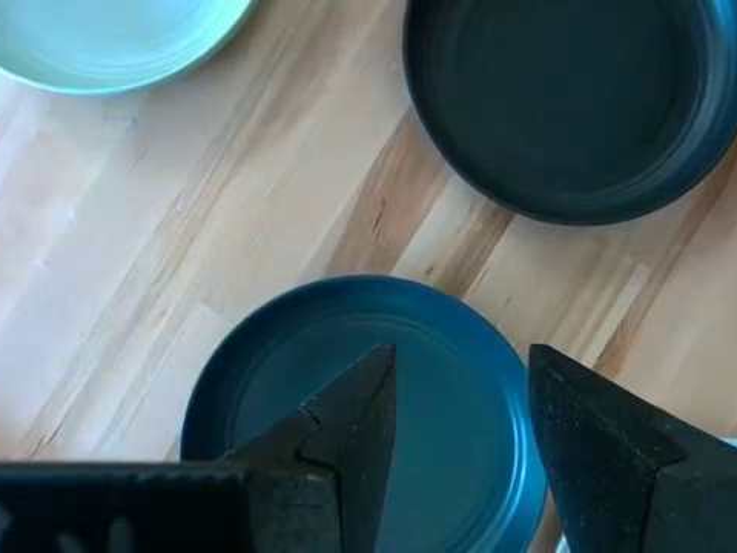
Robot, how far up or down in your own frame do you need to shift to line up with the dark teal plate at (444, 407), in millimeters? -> About 112 millimeters down.
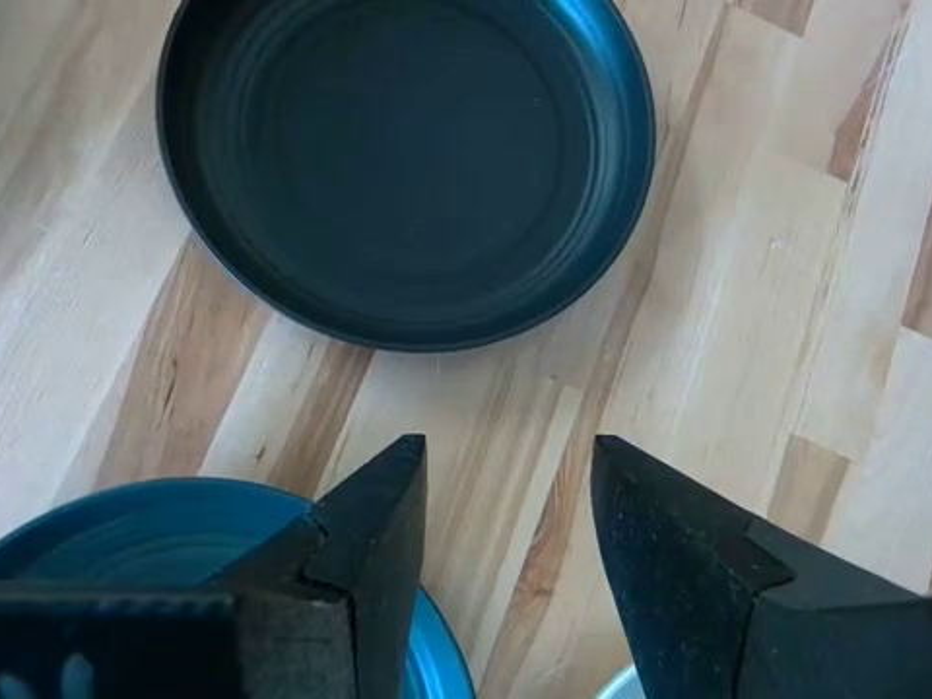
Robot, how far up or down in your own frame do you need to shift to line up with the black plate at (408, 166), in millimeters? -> About 40 millimeters up.
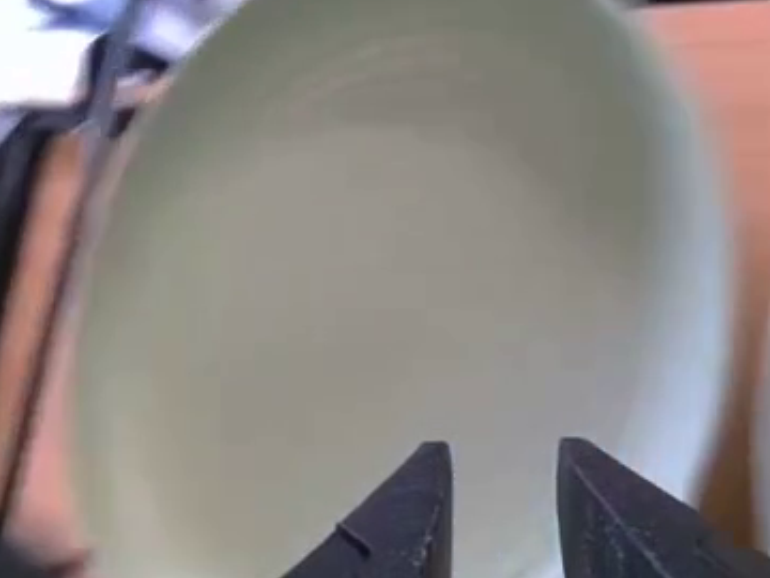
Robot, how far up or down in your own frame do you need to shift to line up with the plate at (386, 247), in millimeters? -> About 15 millimeters up.
